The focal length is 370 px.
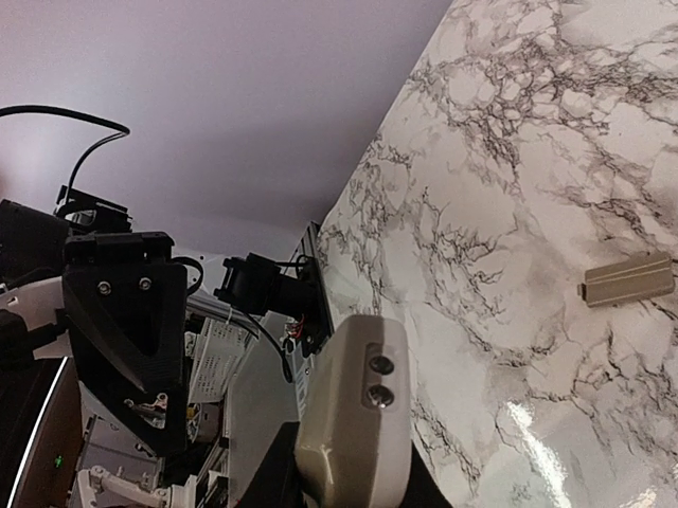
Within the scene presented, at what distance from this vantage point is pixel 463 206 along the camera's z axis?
1.091 feet

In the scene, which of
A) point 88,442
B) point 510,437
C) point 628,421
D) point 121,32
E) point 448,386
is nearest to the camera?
point 628,421

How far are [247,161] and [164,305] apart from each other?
56.1cm

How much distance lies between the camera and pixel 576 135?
22.5cm

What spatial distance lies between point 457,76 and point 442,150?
0.117 m

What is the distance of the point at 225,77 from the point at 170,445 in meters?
0.610

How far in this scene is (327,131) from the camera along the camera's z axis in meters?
0.659

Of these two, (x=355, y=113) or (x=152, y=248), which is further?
(x=355, y=113)

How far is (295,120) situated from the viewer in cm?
64.1

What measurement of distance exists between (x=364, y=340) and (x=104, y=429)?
12.620 ft

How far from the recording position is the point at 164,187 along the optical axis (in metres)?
0.675

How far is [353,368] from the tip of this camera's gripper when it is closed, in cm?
3.8

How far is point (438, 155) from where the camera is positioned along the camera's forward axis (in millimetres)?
405

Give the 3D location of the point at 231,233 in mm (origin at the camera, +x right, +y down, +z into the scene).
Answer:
(-209, -38, 751)

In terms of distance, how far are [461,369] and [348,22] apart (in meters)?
0.586

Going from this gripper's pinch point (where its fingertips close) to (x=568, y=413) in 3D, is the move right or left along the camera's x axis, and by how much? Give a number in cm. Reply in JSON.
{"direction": "right", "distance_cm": 13.7}

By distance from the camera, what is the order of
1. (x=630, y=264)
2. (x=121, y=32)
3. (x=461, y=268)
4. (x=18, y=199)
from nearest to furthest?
(x=630, y=264) < (x=461, y=268) < (x=121, y=32) < (x=18, y=199)

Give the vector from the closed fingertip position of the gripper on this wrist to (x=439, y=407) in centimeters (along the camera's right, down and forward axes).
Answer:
(8.5, 7.5, 17.4)

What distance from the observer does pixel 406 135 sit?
495mm

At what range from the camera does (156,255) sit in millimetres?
187

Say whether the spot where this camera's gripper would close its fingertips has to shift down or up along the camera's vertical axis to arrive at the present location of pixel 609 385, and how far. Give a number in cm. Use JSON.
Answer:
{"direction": "down", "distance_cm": 2.3}

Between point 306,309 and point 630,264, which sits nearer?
point 630,264

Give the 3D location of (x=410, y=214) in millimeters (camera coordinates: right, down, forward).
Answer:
(93, -43, 417)

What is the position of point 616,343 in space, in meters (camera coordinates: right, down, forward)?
(0.160, 0.052, 0.157)

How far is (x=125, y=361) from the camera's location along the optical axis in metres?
0.118

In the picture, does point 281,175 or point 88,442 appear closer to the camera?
point 281,175

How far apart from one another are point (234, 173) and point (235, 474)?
619 mm
